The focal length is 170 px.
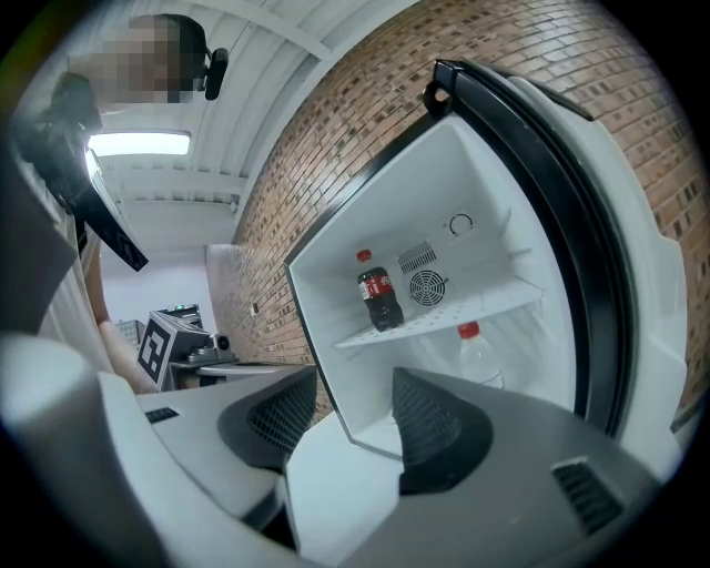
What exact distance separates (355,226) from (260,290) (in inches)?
52.13

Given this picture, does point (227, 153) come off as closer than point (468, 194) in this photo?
No

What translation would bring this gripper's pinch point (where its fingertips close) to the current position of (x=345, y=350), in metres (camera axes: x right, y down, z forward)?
(0.000, 0.085, 0.227)

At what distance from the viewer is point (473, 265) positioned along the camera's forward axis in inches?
9.56

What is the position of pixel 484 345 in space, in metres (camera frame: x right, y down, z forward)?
(0.235, 0.107, 0.233)

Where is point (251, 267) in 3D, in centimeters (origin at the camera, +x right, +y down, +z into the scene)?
(-91.8, -14.9, 143.6)

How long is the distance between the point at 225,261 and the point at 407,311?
8.609ft

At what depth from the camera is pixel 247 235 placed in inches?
57.50

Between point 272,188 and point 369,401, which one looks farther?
point 272,188

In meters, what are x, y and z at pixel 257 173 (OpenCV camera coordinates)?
(-0.843, -1.024, 1.271)

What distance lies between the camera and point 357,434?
28.0 cm

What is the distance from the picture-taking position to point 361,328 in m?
0.376

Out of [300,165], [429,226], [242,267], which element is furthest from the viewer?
[242,267]

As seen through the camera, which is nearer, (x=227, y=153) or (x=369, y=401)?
(x=369, y=401)

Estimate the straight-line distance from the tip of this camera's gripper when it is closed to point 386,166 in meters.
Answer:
0.207

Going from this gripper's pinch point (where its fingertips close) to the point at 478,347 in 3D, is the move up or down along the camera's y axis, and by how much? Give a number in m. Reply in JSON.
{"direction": "down", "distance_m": 0.060}

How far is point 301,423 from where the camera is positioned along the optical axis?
0.086 meters

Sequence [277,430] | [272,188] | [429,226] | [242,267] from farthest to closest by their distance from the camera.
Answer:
[242,267] > [272,188] > [429,226] > [277,430]

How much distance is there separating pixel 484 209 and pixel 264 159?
166.7cm

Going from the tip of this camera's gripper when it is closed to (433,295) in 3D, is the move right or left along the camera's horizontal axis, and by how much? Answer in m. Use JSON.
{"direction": "right", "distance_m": 0.169}

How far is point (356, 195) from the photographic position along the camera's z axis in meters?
0.206

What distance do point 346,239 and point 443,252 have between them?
0.177 metres

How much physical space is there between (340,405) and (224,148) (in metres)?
2.227

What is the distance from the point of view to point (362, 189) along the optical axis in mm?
199

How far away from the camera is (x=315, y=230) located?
271 millimetres

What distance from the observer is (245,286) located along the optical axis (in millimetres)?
1592

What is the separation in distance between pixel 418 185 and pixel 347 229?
128 millimetres
